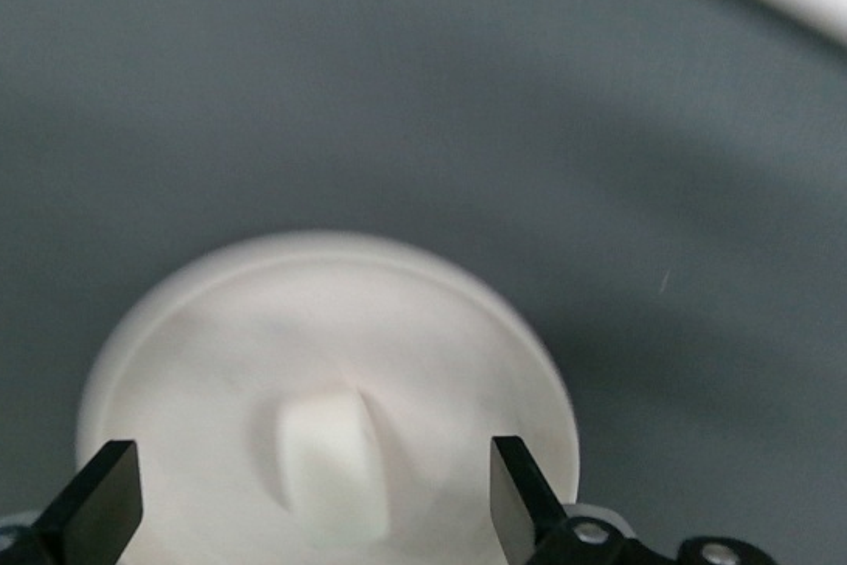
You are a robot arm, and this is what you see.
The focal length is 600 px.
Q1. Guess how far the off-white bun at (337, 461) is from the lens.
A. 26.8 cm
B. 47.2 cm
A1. A.

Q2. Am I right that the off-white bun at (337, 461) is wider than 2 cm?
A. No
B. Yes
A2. B.

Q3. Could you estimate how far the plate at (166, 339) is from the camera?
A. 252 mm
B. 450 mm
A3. A.

